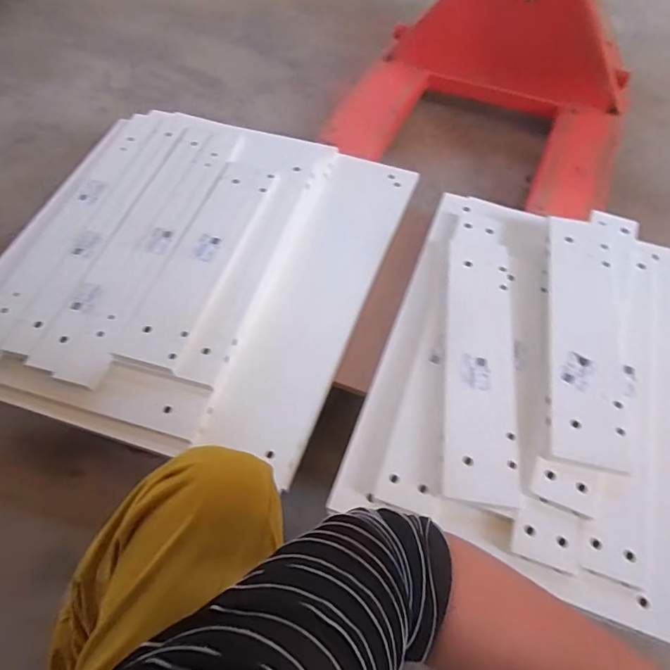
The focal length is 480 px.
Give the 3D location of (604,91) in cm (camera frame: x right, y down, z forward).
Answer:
(65.5, -59.0, 116.0)

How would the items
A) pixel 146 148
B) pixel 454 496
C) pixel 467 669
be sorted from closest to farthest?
pixel 467 669, pixel 454 496, pixel 146 148

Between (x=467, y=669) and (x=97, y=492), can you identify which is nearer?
(x=467, y=669)

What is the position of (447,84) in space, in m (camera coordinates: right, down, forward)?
(0.312, -0.693, 1.321)

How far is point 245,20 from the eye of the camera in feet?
5.140

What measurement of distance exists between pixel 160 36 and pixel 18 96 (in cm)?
47.9

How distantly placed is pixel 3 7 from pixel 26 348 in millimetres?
1415

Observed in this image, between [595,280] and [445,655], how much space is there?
0.660 metres

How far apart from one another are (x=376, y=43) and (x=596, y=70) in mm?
669

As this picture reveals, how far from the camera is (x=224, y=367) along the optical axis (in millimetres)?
729

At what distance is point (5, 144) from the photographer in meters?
1.259

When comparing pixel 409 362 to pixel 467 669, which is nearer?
pixel 467 669

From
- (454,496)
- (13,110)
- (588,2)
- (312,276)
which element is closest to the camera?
(454,496)

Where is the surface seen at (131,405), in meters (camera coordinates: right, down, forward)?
(-0.295, 0.103, 0.693)

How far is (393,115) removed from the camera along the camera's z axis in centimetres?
123.2

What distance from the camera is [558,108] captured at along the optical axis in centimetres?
122.2

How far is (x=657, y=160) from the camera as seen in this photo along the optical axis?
1190mm

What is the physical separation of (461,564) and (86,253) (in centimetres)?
74.9

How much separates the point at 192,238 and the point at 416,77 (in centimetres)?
86.0

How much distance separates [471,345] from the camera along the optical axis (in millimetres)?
737

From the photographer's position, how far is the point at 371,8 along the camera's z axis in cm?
159.6

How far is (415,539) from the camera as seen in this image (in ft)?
1.030
